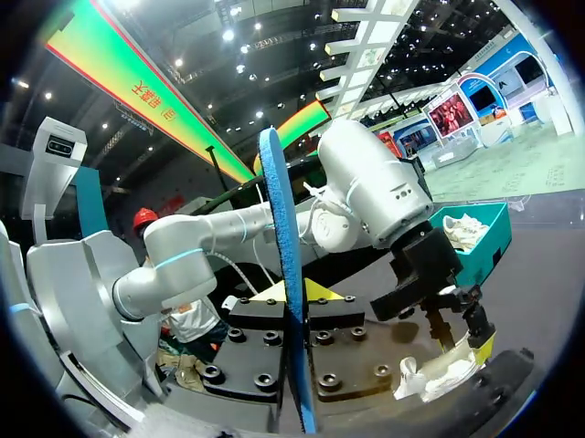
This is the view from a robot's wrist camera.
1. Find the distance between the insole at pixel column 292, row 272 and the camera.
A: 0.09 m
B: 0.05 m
A
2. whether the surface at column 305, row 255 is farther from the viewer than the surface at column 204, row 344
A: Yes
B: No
A
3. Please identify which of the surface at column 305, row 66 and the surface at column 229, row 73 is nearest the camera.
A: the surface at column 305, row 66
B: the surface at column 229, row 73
B
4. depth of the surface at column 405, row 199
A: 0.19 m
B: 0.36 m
A
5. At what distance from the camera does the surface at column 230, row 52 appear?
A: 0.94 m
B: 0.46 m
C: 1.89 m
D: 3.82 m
D
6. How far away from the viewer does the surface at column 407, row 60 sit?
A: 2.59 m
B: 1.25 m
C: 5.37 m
C
